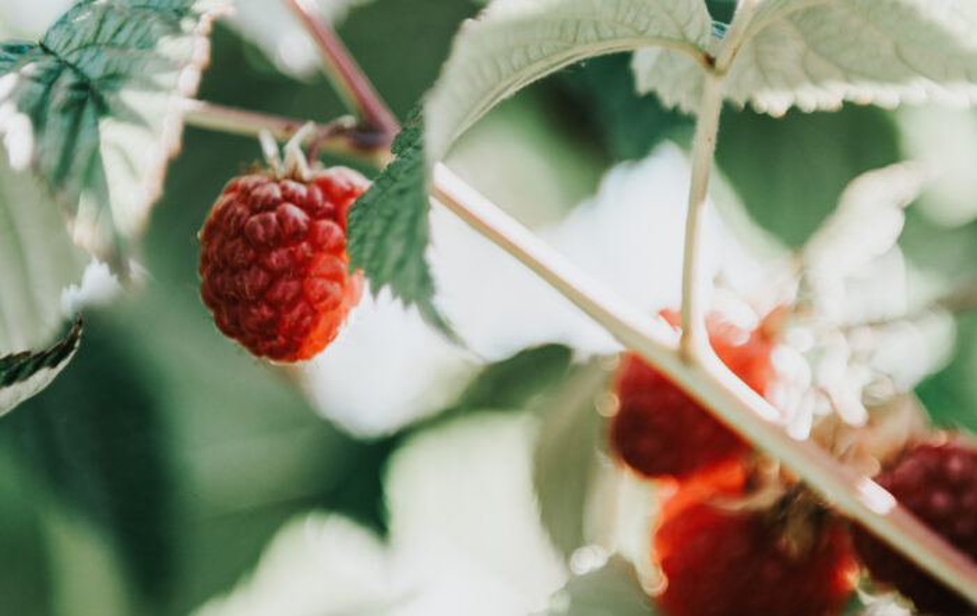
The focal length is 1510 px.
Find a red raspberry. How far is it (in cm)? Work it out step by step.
Position in the image: (281, 261)
Endpoints: (264, 356), (295, 179)
Size in the image = sqrt((295 - 264)**2 + (356 - 179)**2) = 180 px
True size ~ 2.2 cm
Distance from the camera = focal length * true size / size in the image = 1510 * 2.2 / 180 = 18.5 cm
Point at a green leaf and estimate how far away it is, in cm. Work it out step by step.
Position in the image: (398, 228)
Endpoints: (404, 127), (406, 303)
Size in the image = sqrt((406 - 404)**2 + (303 - 127)**2) = 176 px
True size ~ 1.7 cm
Distance from the camera = focal length * true size / size in the image = 1510 * 1.7 / 176 = 14.6 cm
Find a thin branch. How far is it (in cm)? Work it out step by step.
Position in the image: (695, 217)
Endpoints: (690, 359), (709, 71)
Size in the image = sqrt((709 - 690)**2 + (359 - 71)**2) = 289 px
True size ~ 3.2 cm
Distance from the camera = focal length * true size / size in the image = 1510 * 3.2 / 289 = 16.7 cm
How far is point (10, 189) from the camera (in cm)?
15.7
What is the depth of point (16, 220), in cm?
15.9
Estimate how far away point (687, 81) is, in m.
0.194
